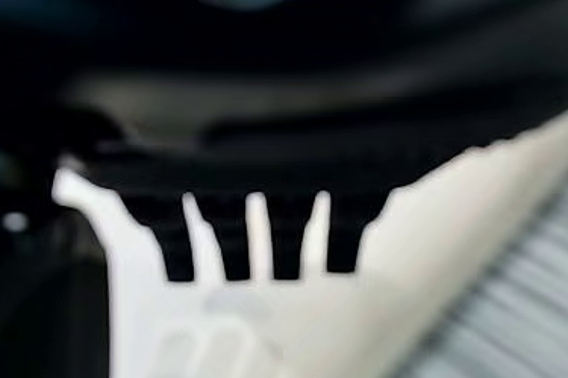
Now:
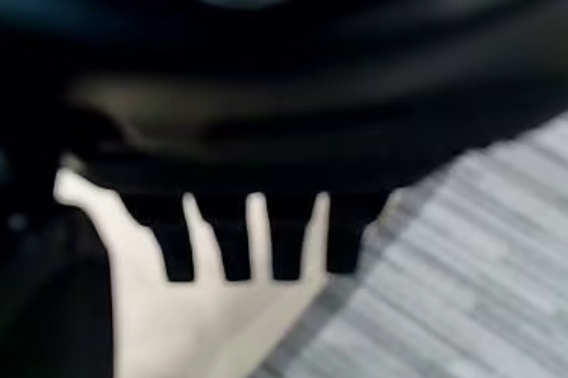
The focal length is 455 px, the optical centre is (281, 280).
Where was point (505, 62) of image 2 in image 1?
on the gripper
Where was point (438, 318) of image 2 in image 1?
[549, 360]
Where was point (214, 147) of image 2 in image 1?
on the gripper
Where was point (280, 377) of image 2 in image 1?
out of view
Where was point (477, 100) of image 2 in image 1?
on the gripper
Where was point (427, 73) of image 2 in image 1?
on the gripper
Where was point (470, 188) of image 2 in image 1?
out of view
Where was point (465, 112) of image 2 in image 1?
on the gripper
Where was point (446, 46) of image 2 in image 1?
on the gripper
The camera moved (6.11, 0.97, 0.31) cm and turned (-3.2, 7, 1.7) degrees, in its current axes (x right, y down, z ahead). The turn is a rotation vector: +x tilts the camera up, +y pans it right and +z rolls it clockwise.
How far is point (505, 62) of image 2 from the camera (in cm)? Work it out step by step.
Same point in image 1: it moves with the camera, so can't triangulate
Depth ≈ 5.2 cm
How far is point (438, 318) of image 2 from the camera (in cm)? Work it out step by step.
Same point in image 1: (549, 360)
Lens distortion: small
Without the rotation = (549, 360) rotated by (3.2, -7, -1.7) degrees = (479, 323)
Parallax in x = 479 - 438 = 41 px
Pixels from centre = 479 - 281 = 198 px
Depth = (focal length · move right - pixels from centre · move ahead) / parallax = (455 · 6.11 - 198 · 0.31) / 41 = (2780.05 - 61.38) / 41 = 2718.67 / 41 = 66.3 cm
